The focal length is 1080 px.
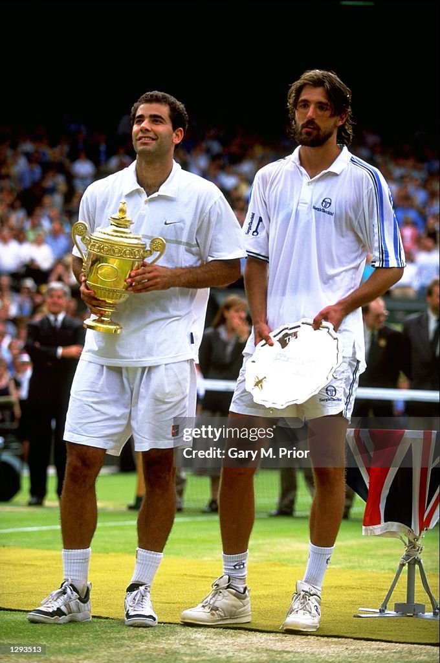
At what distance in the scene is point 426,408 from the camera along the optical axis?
35.4 feet

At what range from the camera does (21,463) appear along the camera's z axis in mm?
12727

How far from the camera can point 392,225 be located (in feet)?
16.0

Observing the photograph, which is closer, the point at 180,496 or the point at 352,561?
the point at 352,561

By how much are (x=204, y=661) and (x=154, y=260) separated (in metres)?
1.78

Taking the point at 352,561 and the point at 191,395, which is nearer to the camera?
the point at 191,395

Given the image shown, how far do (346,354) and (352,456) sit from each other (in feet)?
1.57

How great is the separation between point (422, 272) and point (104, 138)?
35.2 ft

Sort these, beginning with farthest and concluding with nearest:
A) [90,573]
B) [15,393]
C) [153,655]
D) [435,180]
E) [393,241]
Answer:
[435,180]
[15,393]
[90,573]
[393,241]
[153,655]

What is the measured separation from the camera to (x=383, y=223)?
484cm

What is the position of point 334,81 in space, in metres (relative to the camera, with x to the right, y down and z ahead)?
(0.51, -1.11, 4.83)

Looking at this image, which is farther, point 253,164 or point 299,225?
point 253,164

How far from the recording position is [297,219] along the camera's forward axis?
4887 mm

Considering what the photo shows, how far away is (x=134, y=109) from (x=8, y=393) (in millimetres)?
10018

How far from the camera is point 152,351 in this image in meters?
4.88

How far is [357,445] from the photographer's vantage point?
4.86m

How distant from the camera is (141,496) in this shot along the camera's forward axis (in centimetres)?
1078

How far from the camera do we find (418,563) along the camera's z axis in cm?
512

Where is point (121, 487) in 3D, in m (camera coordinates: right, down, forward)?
(-1.29, 2.05, 14.26)

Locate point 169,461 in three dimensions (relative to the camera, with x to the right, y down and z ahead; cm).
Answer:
(-23, 59, 491)

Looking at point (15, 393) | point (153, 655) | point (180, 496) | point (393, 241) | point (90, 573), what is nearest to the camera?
point (153, 655)

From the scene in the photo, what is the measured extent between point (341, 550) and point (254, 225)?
3732 millimetres

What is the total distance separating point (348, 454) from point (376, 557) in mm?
2995
